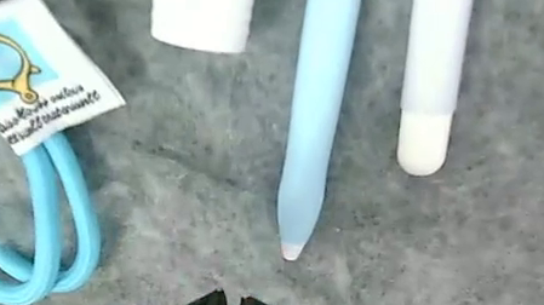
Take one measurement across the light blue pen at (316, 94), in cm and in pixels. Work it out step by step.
Physical size: about 1.1 cm
Opposite edges: (293, 91), (342, 99)
Apparent size = sqrt((342 - 293)^2 + (99 - 91)^2) = 50 px
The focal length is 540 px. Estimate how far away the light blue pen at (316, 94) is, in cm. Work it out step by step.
Depth = focal length * physical size / apparent size = 540 * 1.1 / 50 = 11.9 cm
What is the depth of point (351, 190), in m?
0.14
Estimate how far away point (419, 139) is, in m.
0.13
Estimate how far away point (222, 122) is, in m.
0.13
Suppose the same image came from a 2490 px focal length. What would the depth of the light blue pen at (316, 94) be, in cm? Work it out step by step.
Depth = focal length * physical size / apparent size = 2490 * 1.1 / 50 = 54.8 cm
